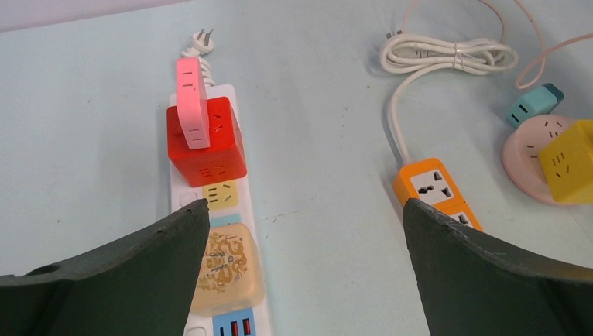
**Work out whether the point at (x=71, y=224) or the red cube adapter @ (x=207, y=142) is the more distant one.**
The point at (x=71, y=224), it's more distant.

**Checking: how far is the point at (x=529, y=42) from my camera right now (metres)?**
I'd say 0.459 metres.

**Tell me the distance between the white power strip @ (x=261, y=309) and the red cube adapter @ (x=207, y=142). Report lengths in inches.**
It comes to 5.8 inches.

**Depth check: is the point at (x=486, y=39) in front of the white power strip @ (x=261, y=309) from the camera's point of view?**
no

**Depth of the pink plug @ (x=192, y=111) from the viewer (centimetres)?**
The depth is 24.6 centimetres.

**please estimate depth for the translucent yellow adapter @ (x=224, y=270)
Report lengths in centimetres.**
The camera is 24.0 centimetres from the translucent yellow adapter @ (x=224, y=270).

